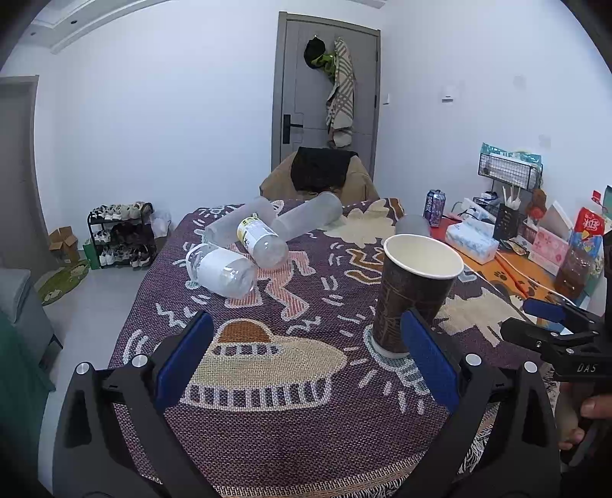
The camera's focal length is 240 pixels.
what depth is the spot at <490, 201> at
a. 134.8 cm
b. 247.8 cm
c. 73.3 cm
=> c
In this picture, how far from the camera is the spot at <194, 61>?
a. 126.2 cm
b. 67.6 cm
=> a
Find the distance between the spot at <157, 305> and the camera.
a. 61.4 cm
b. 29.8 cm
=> b
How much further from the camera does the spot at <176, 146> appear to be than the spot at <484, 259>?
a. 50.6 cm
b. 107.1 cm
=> b
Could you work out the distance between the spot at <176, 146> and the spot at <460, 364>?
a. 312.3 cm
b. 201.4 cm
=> b
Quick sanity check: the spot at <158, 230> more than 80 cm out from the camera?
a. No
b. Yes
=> b
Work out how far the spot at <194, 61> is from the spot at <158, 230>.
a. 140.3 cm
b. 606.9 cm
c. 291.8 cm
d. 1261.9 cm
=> a
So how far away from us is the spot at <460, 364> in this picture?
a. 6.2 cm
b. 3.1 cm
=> a
